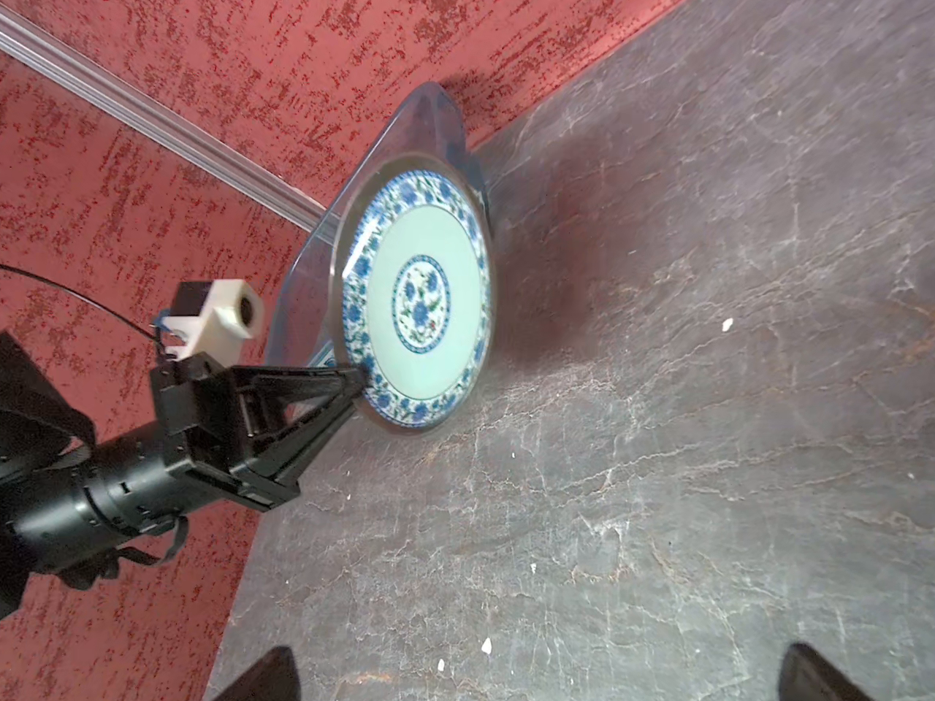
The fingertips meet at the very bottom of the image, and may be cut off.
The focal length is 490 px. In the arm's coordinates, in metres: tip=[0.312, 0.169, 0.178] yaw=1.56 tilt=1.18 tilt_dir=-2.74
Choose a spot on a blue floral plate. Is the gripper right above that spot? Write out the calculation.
Blue floral plate: pixel (414, 280)
Where the gripper would land: (814, 694)
Offset right in the picture ~ -0.129 m
Offset up in the picture ~ 0.208 m
Picture right, in the arm's axes = (cos(yaw), sin(yaw)) = (cos(1.56), sin(1.56)) = (0.011, 1.000)
Picture up, in the arm's axes = (-sin(yaw), cos(yaw)) = (-1.000, 0.011)
Move = offset right * picture right + offset up * picture up = -0.129 * (0.011, 1.000) + 0.208 * (-1.000, 0.011) = (-0.209, -0.127) m
Goal = tip + move = (0.312, 0.169) + (-0.209, -0.127) = (0.103, 0.042) m
Distance to move = sqrt((-0.209)**2 + (-0.127)**2) = 0.245 m
Lined up (within 0.02 m)? 0.245 >= 0.02, so no
